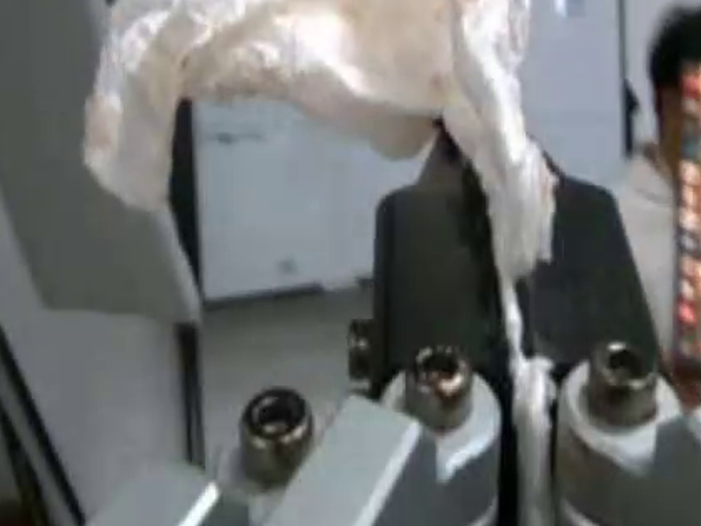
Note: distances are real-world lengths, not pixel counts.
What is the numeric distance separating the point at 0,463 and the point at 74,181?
161.7 cm

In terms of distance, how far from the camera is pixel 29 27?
1483mm

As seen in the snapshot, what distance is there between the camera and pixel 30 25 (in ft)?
4.86

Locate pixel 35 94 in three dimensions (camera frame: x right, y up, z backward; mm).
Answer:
(-590, 242, -1567)

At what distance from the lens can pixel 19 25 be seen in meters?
1.50

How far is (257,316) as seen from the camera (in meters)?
2.93

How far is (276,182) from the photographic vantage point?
2756 millimetres

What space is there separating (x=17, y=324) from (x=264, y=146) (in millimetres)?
919

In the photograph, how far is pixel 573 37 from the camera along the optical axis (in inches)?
117.57

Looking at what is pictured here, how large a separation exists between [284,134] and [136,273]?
1.16 meters

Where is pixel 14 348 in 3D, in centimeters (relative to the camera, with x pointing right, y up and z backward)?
(-109.6, -20.2, -278.2)

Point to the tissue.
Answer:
[322, 5]

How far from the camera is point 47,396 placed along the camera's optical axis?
282.3 centimetres

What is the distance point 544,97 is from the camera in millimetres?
2970
